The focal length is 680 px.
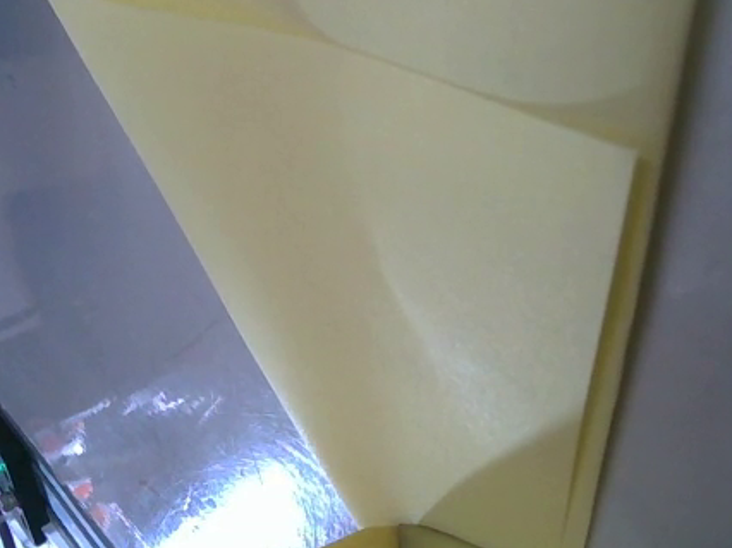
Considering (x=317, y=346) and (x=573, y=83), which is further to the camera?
(x=317, y=346)

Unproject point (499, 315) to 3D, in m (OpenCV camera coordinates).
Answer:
(0.013, 0.004, 0.064)

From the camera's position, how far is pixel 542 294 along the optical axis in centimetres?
5.9

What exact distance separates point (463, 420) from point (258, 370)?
44 millimetres

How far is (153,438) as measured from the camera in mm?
163

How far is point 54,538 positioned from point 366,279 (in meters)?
0.334

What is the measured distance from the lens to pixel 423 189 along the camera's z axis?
0.217ft

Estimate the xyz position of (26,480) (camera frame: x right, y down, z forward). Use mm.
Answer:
(-169, 103, 334)

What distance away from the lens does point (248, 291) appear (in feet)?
0.329

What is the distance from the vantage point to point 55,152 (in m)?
0.143

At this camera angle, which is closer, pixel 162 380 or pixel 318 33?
pixel 318 33

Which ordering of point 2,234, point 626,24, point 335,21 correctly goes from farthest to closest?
point 2,234, point 335,21, point 626,24

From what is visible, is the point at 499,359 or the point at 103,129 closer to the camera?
the point at 499,359

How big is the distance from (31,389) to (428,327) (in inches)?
8.95

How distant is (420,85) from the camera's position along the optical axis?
0.204 feet

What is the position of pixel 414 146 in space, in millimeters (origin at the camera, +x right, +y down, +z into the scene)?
(5, -12, 65)

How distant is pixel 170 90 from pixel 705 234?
2.96 inches

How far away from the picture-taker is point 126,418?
17.5 centimetres

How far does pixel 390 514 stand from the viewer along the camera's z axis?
3.62 inches

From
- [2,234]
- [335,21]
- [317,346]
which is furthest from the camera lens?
[2,234]

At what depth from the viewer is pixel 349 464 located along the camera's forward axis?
95 millimetres

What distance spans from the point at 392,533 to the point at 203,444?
67 millimetres
